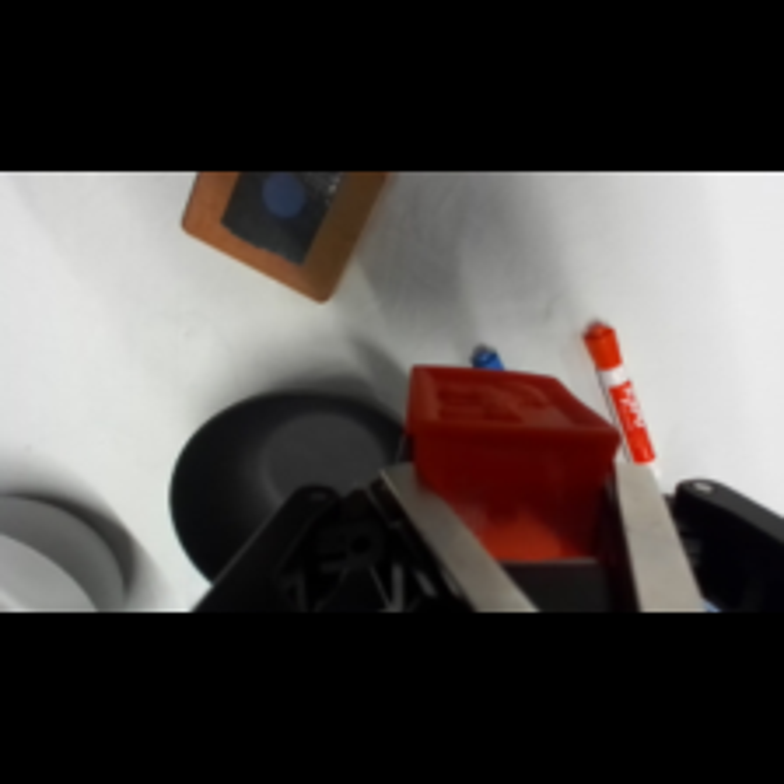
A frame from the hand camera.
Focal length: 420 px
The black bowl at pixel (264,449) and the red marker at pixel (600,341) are 24.1 cm apart.
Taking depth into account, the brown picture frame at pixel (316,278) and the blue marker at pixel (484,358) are 11.8 cm apart.
